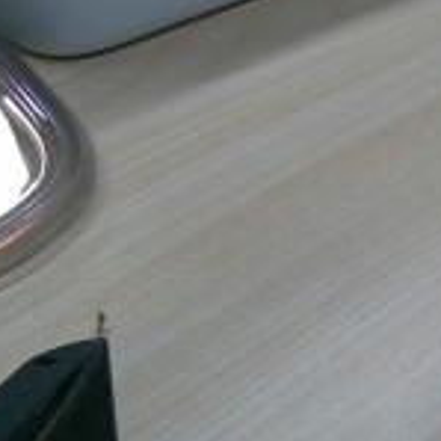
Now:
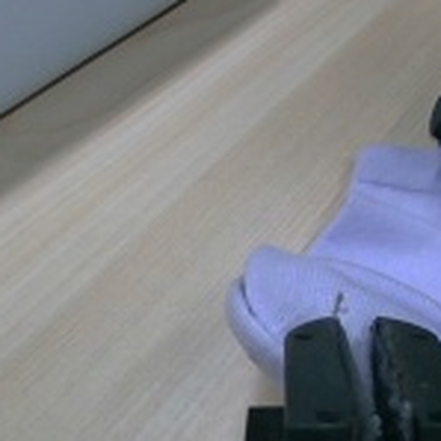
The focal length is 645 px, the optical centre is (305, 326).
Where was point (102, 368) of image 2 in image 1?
out of view
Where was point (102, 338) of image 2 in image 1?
out of view
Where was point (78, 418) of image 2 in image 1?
[420, 197]
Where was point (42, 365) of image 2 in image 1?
[390, 150]
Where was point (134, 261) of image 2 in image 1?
out of view
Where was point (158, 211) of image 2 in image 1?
out of view
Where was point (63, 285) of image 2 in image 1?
[411, 94]
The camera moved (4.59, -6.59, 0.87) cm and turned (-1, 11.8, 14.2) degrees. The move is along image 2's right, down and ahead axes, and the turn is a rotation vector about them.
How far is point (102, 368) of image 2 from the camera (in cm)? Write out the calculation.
Same point in image 1: out of view, so can't triangulate
Depth by eye ≈ 18.0 cm
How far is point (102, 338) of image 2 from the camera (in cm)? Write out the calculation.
Same point in image 1: out of view, so can't triangulate
Depth by eye ≈ 18.6 cm
